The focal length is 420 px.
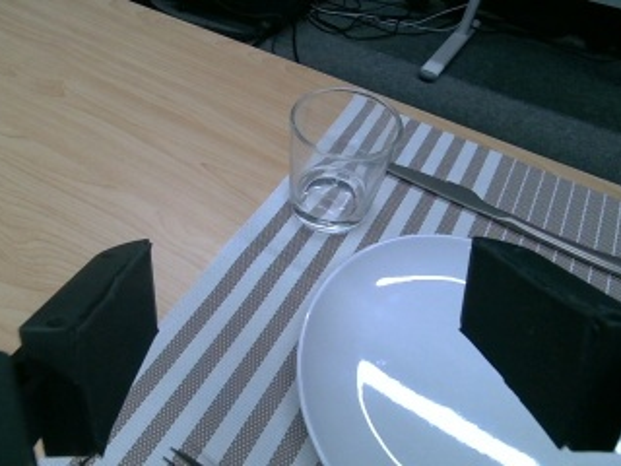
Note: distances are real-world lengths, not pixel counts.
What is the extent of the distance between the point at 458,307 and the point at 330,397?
0.112 metres

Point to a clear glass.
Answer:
(340, 162)

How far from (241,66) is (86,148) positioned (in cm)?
18.8

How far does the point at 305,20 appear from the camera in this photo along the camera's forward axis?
6.048 ft

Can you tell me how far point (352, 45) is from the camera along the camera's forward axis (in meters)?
1.754

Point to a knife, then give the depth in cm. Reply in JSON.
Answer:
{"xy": [522, 226], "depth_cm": 34.5}

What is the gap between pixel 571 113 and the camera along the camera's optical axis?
160.0 centimetres

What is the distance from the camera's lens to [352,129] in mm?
318

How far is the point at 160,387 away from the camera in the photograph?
0.246 m

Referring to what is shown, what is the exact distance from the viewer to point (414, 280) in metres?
0.304

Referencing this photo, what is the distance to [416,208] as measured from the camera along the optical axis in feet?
1.159

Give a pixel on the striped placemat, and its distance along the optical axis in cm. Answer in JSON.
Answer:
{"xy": [251, 319], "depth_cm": 27.9}

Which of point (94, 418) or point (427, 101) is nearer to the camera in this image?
point (94, 418)

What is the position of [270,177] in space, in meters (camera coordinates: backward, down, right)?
(-0.359, -0.047, -0.035)

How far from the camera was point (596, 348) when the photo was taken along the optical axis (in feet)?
0.219

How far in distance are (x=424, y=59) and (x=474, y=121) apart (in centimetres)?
39.2

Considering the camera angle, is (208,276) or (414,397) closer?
(414,397)

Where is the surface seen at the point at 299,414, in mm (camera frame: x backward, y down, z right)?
(-247, 107, -7)

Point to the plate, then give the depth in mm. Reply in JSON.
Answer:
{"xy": [406, 377], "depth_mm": 265}

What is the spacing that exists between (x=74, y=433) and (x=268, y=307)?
224 mm

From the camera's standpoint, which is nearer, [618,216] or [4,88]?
[618,216]
